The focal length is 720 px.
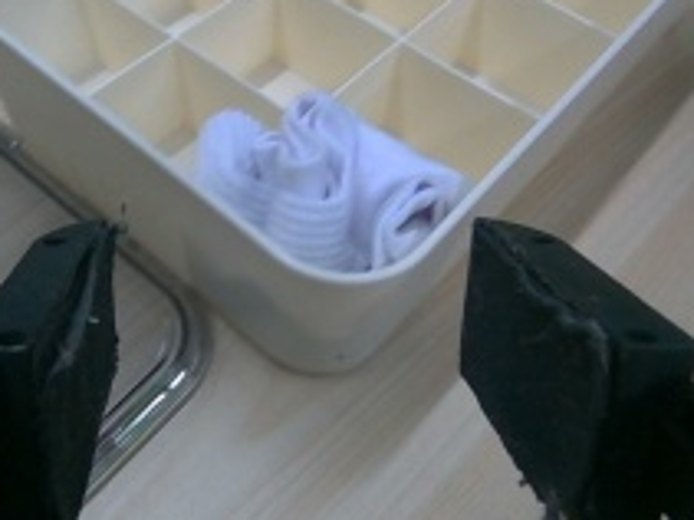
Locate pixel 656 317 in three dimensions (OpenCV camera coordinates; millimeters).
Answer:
(31, 6, 80)

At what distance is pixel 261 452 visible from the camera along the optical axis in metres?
0.233

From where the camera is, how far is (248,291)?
0.216 metres

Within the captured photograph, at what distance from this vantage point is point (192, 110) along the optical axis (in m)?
0.279

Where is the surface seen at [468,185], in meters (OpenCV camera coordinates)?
(0.036, -0.023, 0.226)

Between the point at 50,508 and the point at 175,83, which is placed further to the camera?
the point at 175,83

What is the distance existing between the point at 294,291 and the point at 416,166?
0.059 metres

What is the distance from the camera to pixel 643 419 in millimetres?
76

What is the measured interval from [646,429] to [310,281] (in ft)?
0.377

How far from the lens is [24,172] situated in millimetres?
277

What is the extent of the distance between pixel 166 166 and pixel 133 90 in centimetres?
8.4

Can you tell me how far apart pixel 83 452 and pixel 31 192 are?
0.222 metres

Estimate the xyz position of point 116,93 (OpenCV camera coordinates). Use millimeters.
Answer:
(-85, -61, 252)

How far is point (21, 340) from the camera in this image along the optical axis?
6.8 cm

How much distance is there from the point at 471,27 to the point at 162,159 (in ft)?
0.584

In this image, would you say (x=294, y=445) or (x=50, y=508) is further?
(x=294, y=445)

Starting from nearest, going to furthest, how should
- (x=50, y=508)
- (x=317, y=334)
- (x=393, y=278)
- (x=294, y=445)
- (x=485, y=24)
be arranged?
(x=50, y=508) < (x=393, y=278) < (x=317, y=334) < (x=294, y=445) < (x=485, y=24)

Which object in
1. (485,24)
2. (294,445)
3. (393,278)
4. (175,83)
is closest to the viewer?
(393,278)

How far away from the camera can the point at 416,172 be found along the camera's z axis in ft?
0.728

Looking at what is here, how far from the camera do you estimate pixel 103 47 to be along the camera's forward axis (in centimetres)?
29.4

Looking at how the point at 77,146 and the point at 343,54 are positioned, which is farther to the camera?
the point at 343,54

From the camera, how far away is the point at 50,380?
70 millimetres

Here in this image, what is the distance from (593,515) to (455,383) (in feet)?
0.574
